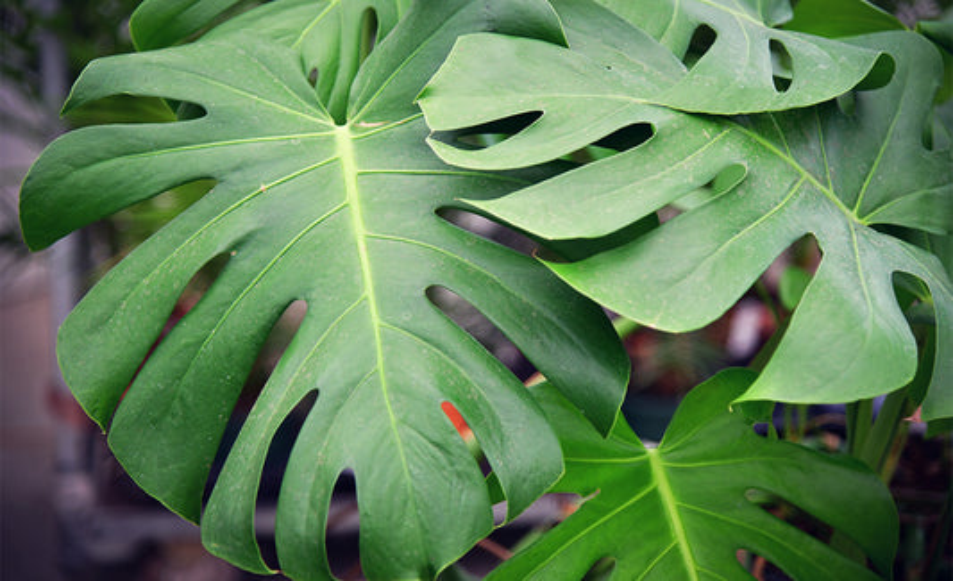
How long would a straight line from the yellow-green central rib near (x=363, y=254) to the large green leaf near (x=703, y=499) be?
312 millimeters
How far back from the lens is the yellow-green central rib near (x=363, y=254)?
833 millimeters
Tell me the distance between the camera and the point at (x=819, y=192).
847 millimeters
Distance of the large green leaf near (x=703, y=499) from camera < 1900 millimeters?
yes
